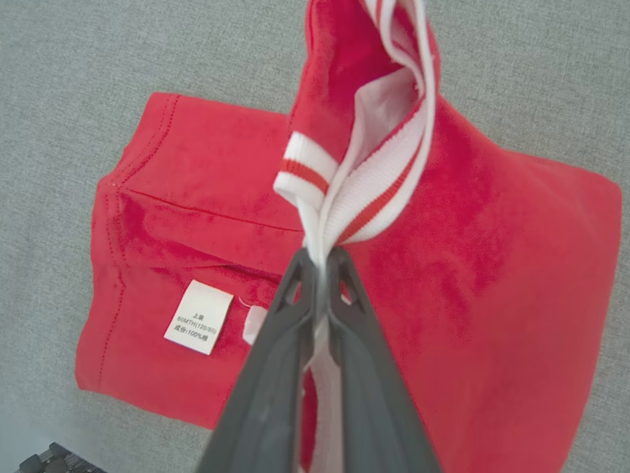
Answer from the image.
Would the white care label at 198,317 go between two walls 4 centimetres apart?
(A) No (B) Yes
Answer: (B)
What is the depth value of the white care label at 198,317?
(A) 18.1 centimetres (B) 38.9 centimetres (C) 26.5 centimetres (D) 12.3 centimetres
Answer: (A)
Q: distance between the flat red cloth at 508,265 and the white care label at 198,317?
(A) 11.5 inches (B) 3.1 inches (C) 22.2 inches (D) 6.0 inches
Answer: (D)
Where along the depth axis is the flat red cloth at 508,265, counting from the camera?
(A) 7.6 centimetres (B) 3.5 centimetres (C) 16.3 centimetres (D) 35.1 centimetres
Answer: (C)
